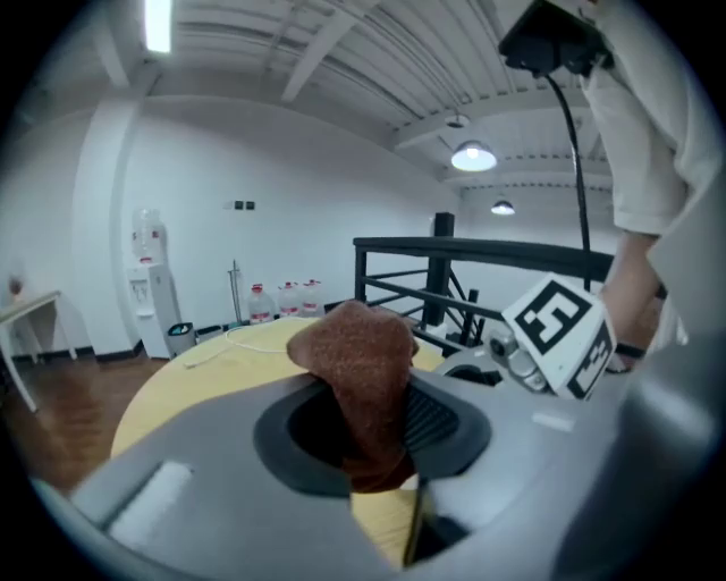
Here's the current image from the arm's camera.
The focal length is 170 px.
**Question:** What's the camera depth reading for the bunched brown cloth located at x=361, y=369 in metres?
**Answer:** 0.08m

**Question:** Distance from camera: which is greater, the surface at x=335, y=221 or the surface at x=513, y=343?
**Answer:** the surface at x=335, y=221

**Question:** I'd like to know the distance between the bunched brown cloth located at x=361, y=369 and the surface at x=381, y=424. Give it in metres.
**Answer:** 0.04m

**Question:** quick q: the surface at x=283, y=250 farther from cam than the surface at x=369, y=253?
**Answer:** no

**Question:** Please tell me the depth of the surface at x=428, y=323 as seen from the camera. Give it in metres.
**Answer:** 1.74m

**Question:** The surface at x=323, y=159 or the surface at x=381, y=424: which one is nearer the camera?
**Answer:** the surface at x=381, y=424

